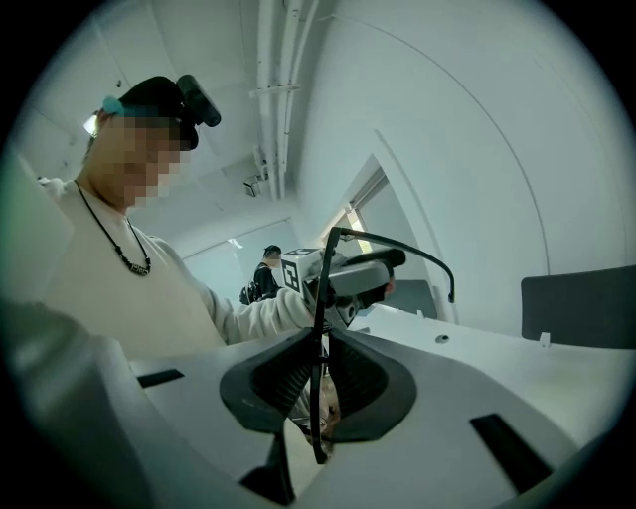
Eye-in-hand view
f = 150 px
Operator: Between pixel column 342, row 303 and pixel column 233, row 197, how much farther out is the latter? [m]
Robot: 2.1 meters
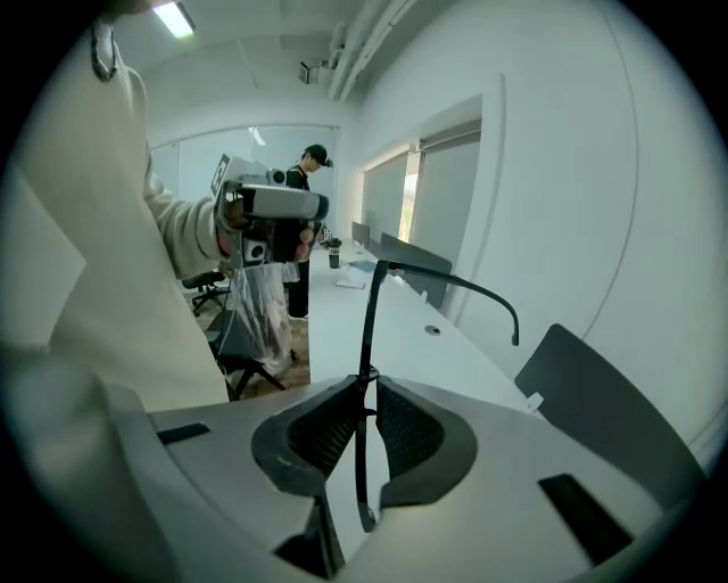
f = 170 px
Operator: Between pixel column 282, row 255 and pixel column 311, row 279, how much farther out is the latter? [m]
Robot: 0.8 meters
